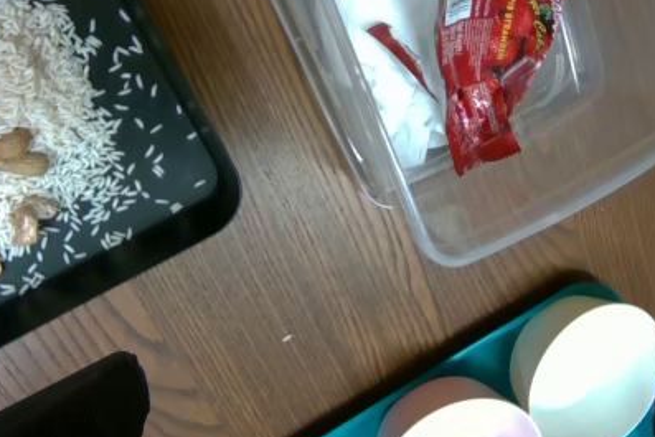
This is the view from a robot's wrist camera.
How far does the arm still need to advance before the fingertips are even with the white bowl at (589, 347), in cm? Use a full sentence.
Moving straight along its axis, the tool tip reaches the level of the white bowl at (589, 347) after 21.6 centimetres.
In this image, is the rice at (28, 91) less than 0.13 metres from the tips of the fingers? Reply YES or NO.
NO
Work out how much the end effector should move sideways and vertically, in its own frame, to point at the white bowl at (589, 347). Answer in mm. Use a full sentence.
The in-plane displacement from the gripper axis to the white bowl at (589, 347) amounts to 130 millimetres right and 187 millimetres down.
